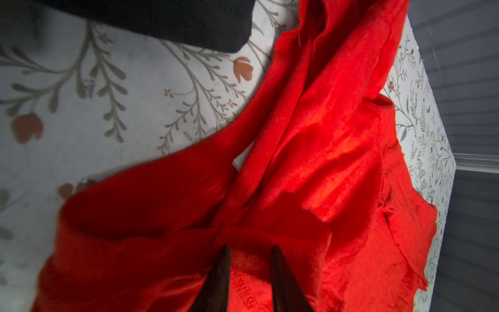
Prompt: to point at the white tag how must the gripper move in left right and up down
[inches] Positive means right and down.
Response: (-0.2, -1.5)

Prompt: Would moving the gripper 0.6 inches in its pointing direction leave it still before the white tag? Answer yes or no.
Response: yes

